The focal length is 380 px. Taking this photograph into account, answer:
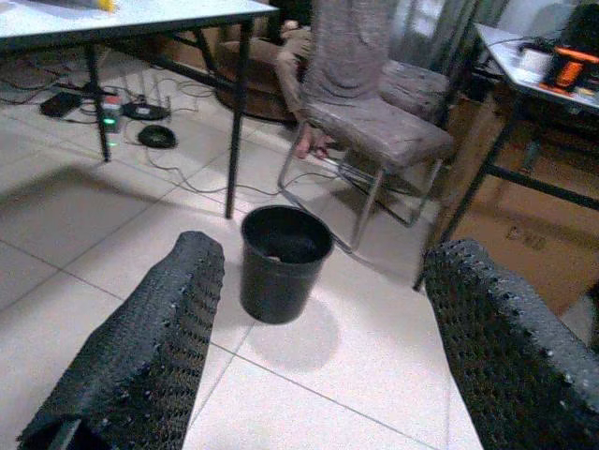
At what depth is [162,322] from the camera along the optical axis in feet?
0.208

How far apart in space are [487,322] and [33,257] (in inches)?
49.85

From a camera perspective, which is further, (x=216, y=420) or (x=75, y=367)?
(x=216, y=420)

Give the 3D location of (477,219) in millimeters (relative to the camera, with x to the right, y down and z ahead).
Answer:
(576, -2, 1213)

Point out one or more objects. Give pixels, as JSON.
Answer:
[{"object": "bin", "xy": [281, 260]}]

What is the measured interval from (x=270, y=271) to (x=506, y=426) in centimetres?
84.4

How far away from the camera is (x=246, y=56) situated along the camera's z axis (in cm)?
101.2

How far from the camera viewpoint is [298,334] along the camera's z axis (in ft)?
3.376

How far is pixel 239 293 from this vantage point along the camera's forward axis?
1.097 m

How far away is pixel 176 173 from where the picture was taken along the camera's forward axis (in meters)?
1.506

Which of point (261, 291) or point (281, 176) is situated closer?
point (261, 291)

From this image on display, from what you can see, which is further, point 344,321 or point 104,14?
point 344,321

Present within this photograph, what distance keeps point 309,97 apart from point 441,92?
2.445 ft

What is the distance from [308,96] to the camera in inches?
50.96

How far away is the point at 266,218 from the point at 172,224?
0.393m

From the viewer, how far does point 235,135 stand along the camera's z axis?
1.158 metres

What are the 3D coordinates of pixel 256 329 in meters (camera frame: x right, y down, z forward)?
(-0.112, 0.293, 1.019)

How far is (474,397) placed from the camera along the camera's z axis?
7.9cm
